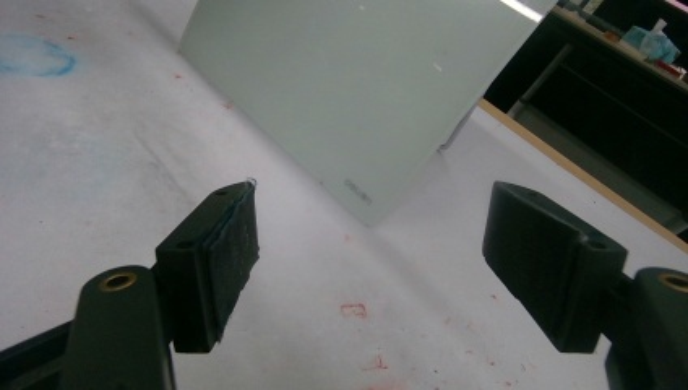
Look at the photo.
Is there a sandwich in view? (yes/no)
No
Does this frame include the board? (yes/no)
Yes
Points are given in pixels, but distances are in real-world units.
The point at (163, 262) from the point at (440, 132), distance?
~16.7 cm
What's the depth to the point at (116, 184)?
~17.9 cm
